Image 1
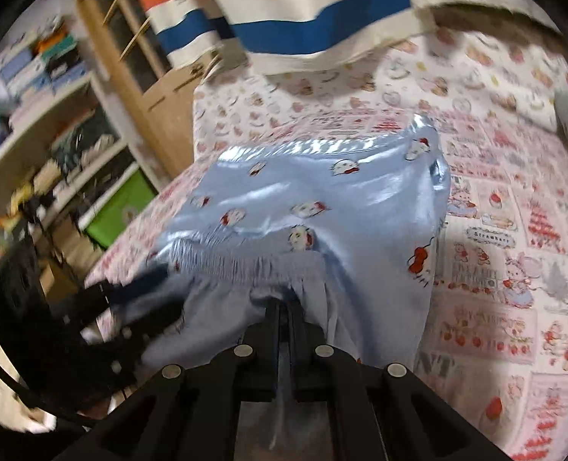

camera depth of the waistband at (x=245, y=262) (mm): 141
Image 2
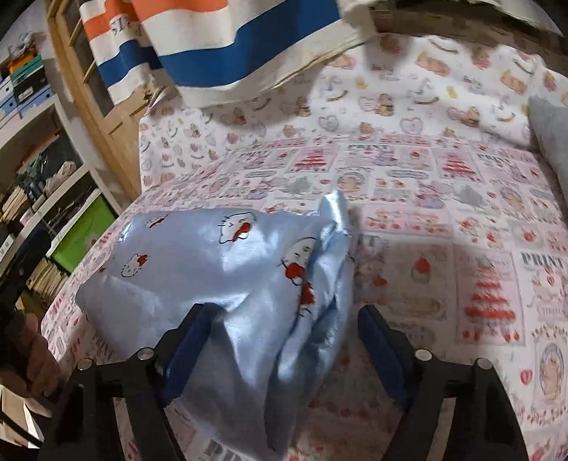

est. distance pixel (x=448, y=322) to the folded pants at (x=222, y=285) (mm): 129
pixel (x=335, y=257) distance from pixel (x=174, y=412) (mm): 137
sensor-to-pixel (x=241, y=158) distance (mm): 354
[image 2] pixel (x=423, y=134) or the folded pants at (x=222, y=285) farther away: pixel (x=423, y=134)
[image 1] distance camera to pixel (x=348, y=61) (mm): 281
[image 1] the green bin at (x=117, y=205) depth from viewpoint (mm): 949
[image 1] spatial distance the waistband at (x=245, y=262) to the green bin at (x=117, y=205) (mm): 1158
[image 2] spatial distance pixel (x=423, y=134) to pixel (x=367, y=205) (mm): 191
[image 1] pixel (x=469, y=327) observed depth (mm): 90
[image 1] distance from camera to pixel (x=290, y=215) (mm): 172
